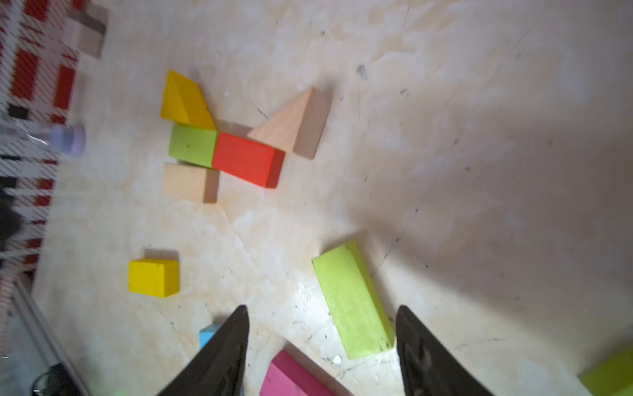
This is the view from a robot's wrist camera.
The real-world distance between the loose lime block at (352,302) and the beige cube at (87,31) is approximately 17.2 in.
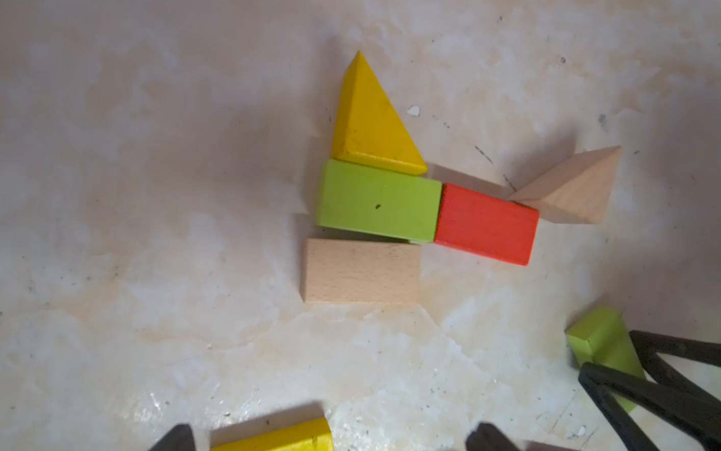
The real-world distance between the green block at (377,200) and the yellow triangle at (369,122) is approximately 1.4 in.
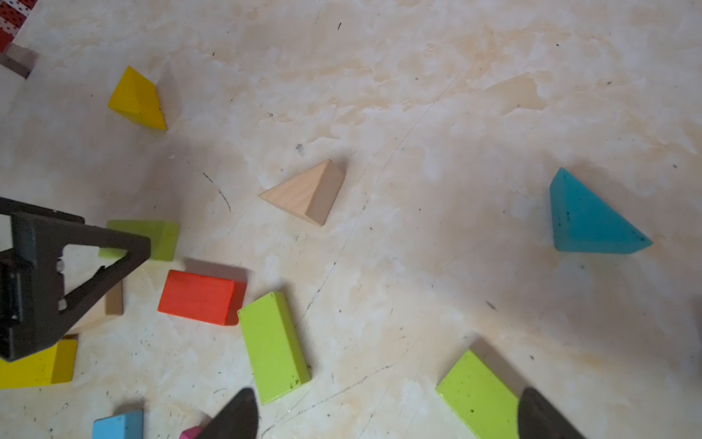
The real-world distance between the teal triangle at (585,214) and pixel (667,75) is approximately 4.8 in.
